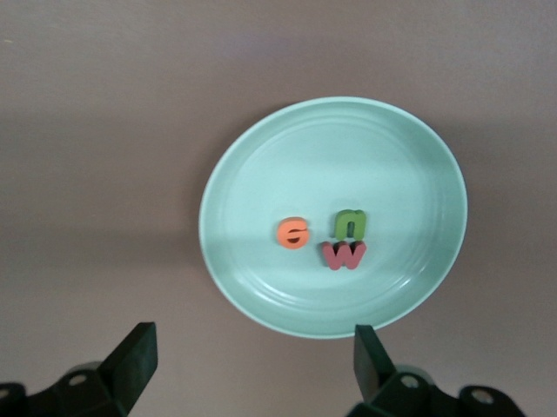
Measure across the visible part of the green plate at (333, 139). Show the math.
Actual size ≈ 19.7 cm
Opposite edges: (202, 253), (464, 181)
Size in pixels = √((464 - 202)² + (253 - 181)²) = 272 px
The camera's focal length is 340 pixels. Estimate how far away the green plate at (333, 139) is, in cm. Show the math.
Distance from the camera = focal length × actual size / size in pixels = 340 × 19.7 / 272 = 24.6 cm
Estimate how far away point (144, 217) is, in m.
0.272
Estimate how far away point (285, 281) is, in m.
0.291
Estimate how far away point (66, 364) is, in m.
0.329
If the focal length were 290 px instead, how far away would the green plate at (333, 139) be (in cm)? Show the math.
Distance from the camera = focal length × actual size / size in pixels = 290 × 19.7 / 272 = 21.0 cm
